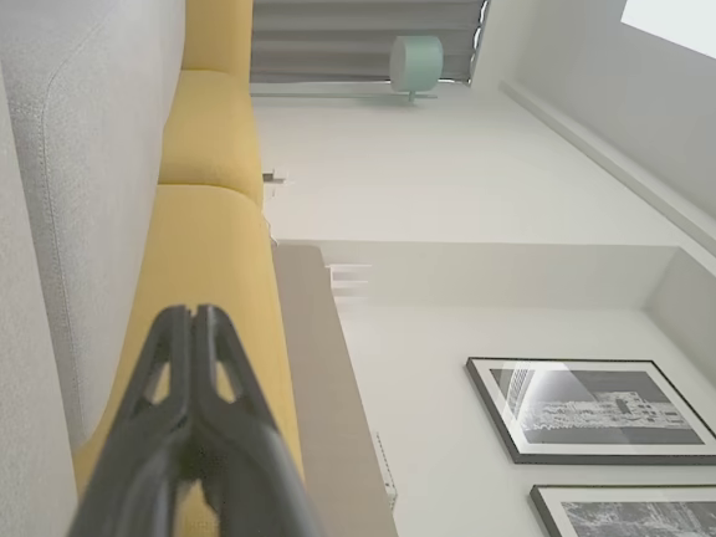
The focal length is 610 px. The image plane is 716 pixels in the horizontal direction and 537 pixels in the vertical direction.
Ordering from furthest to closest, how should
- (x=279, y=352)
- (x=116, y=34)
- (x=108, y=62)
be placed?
(x=279, y=352), (x=116, y=34), (x=108, y=62)

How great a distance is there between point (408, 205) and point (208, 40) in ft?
3.976

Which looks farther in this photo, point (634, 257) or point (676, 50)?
point (676, 50)

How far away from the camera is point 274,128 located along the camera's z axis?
316.6cm

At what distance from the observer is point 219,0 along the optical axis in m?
2.722

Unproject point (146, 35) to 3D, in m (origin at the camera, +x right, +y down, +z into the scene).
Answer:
(-0.427, -0.485, 1.191)

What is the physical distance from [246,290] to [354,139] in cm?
192.0

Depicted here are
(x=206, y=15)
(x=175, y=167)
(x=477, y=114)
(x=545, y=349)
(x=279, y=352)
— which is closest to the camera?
(x=279, y=352)

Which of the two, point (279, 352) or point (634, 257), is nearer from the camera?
point (279, 352)

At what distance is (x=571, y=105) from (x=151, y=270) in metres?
2.863

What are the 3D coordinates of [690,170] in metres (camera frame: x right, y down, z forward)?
(1.301, -0.394, 2.848)

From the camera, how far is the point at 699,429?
212.0 cm

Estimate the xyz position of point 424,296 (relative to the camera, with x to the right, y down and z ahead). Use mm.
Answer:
(239, 107, 2477)

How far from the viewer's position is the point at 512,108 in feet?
12.663

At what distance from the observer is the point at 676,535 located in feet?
5.777

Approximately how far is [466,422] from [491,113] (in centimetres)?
223.7

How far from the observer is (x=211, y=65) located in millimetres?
2827

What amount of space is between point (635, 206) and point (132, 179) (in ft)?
7.864

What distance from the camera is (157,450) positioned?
69mm

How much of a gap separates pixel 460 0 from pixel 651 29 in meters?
1.199

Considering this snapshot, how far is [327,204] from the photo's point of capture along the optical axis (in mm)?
2497

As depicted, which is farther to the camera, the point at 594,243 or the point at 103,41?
the point at 594,243

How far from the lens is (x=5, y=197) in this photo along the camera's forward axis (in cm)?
33.4
